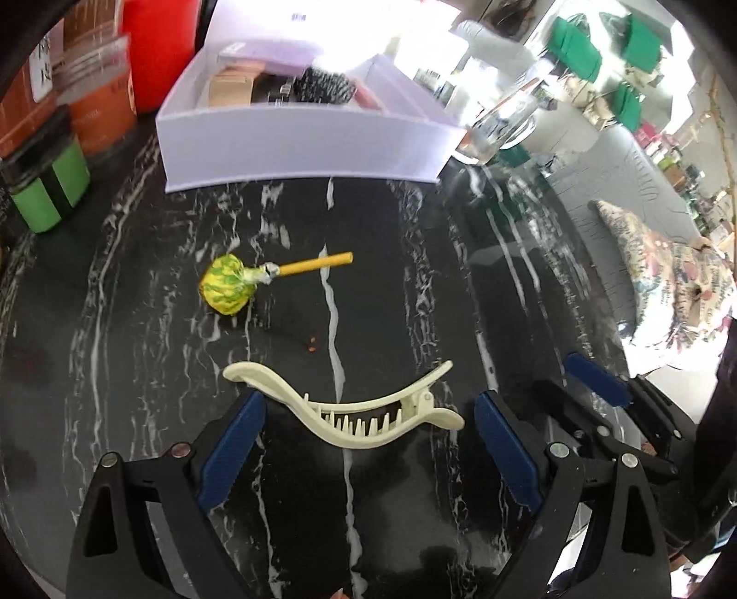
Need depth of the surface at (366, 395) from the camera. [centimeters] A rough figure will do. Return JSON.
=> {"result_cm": 14}
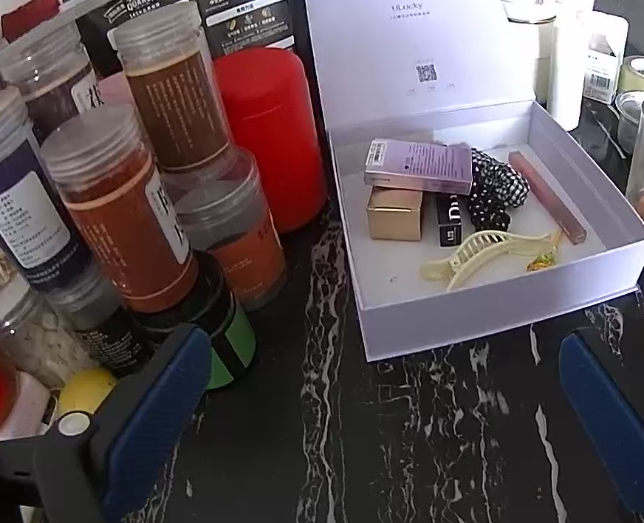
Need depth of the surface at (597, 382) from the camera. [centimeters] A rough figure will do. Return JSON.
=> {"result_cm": 8}
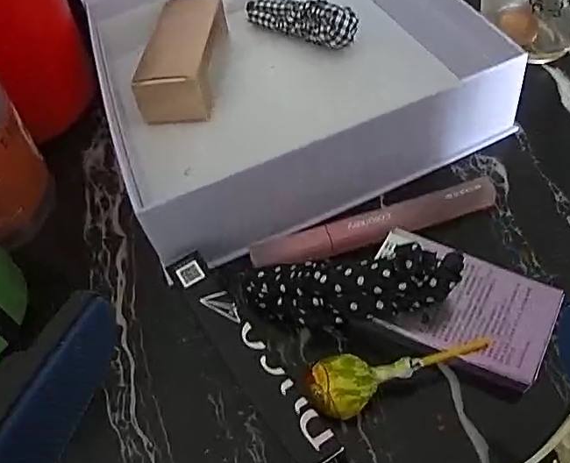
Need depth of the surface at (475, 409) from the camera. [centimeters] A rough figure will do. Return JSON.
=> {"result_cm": 22}
